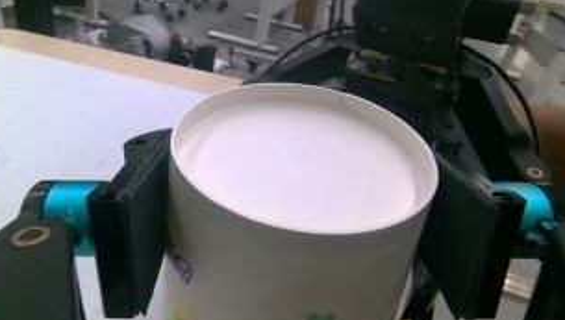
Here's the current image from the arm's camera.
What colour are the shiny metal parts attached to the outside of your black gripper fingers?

Teal blue

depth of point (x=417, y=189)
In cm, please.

8.7

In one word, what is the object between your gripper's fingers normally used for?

Drinking

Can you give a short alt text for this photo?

A robot gripper holds an upside-down paper cup near a table in a cluttered room.

